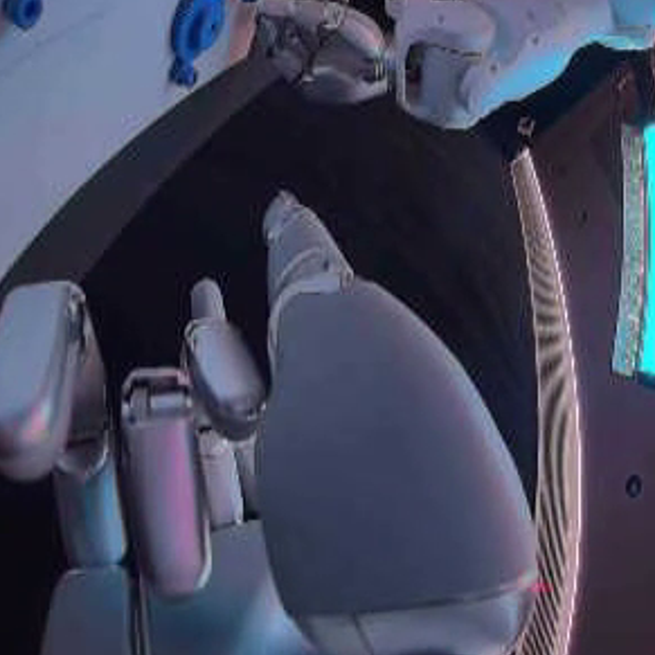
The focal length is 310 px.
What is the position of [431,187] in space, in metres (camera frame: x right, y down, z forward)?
(0.506, -0.537, 1.381)

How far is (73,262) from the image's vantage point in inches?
8.85

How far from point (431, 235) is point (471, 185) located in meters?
0.738

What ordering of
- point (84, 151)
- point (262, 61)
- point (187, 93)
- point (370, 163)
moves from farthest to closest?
point (370, 163) → point (262, 61) → point (187, 93) → point (84, 151)

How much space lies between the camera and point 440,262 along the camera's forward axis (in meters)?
1.216

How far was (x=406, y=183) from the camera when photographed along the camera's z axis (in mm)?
1270

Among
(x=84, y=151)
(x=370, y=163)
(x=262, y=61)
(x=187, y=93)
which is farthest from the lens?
(x=370, y=163)

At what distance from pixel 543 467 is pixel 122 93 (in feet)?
5.741

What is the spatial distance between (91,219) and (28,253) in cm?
8.2

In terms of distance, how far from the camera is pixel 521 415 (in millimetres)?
1266

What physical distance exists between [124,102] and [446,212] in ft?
4.756

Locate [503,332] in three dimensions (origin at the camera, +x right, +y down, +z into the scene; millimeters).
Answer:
(856, 12, 1359)

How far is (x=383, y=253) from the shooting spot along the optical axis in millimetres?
1042

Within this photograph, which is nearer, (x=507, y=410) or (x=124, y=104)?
(x=124, y=104)

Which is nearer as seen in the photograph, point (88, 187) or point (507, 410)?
point (88, 187)

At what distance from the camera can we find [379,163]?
1.211 metres

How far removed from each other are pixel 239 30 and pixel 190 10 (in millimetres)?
134

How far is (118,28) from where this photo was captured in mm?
124

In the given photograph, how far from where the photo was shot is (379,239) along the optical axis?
1.051m

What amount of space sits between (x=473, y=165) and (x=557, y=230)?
69.8cm

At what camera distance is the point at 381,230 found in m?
1.074

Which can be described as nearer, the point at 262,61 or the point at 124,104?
the point at 124,104

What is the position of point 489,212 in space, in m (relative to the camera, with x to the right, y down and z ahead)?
(1.014, -0.569, 1.716)
